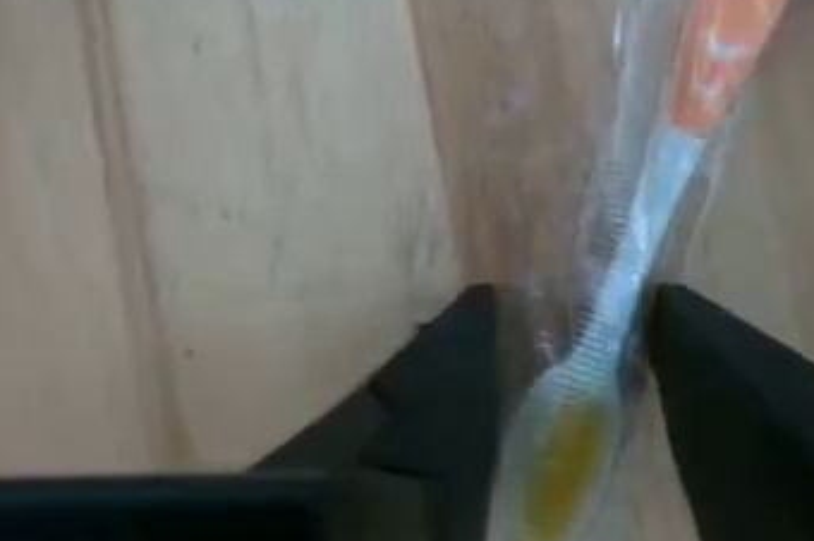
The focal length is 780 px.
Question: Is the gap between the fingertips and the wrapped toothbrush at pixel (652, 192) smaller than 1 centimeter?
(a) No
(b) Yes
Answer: (a)

